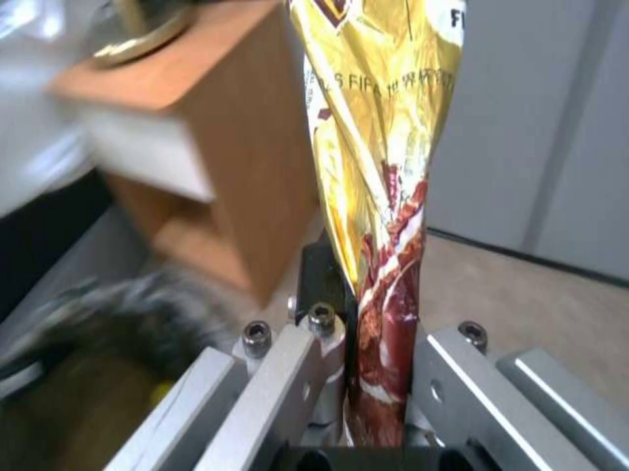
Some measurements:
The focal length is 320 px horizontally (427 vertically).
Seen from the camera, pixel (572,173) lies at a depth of 0.596 m.
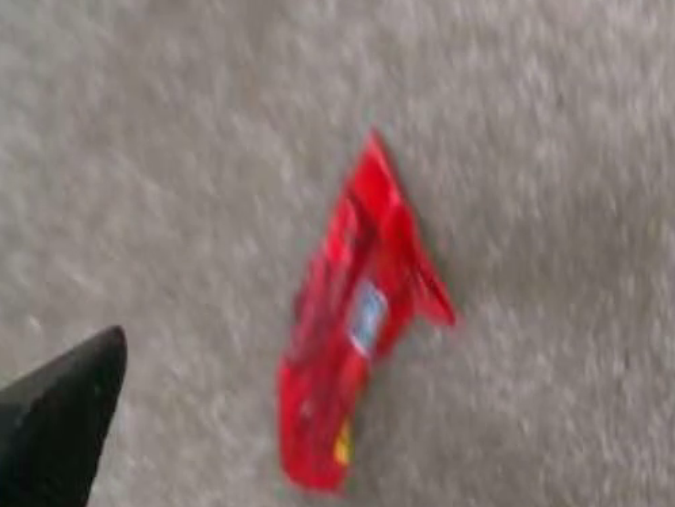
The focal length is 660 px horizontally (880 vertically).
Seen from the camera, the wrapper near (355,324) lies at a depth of 0.208 m.
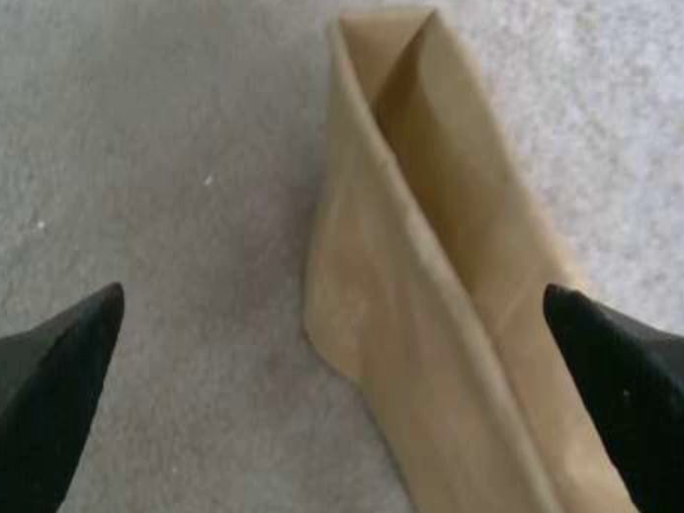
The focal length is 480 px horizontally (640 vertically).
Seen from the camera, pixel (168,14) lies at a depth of 0.207 m.
